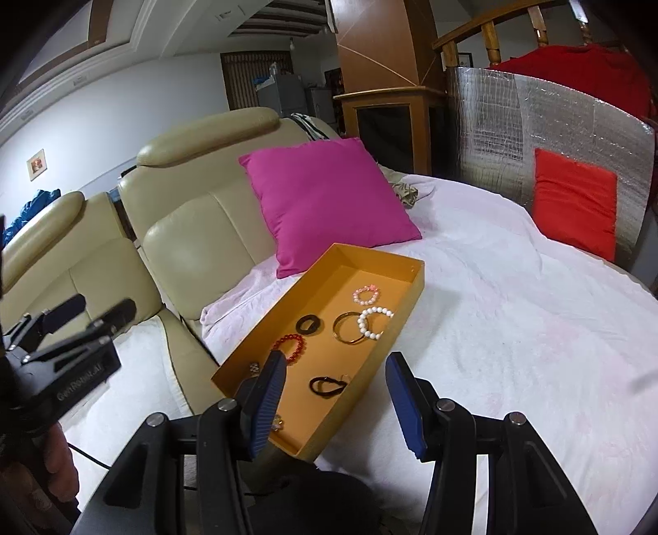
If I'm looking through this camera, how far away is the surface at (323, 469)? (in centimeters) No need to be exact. 26
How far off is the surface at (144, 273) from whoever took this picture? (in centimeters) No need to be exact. 55
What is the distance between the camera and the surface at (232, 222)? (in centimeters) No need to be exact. 57
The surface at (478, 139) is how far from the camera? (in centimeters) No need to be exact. 85
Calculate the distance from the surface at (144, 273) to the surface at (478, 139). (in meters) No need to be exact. 1.36
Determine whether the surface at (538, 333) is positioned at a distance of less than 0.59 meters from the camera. yes
